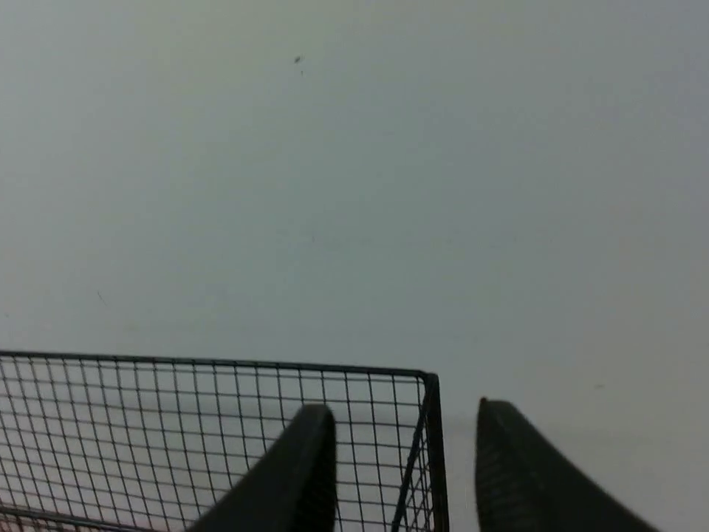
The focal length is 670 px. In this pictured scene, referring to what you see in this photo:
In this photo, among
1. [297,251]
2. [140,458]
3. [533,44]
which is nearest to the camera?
[533,44]

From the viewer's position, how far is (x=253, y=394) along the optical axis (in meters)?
0.53

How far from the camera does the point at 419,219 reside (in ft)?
1.44

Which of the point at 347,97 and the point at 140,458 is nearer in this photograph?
the point at 347,97

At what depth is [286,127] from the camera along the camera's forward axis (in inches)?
17.61

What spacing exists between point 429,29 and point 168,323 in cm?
30.0

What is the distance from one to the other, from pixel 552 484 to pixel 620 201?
343mm

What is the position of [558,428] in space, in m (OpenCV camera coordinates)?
(0.142, 0.113, 0.458)

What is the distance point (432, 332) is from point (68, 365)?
325mm

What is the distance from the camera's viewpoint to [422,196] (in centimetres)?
43.3

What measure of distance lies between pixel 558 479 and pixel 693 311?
1.191 ft

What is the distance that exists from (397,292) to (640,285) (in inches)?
6.16

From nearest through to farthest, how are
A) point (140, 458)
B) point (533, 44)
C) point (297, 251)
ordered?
1. point (533, 44)
2. point (297, 251)
3. point (140, 458)

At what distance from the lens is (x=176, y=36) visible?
45.1 centimetres

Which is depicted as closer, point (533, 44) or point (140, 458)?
point (533, 44)

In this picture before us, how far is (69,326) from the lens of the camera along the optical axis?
22.50 inches

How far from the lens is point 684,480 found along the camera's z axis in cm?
44.4

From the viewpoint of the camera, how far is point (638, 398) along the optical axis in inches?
16.98

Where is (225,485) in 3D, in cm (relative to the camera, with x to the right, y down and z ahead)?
(-11.0, 18.7, 57.6)

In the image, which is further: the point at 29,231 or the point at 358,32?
the point at 29,231

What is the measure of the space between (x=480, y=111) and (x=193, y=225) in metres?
0.22

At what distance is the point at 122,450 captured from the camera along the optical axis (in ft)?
2.00

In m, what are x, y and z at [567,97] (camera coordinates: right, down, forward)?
(0.123, -0.097, 0.384)
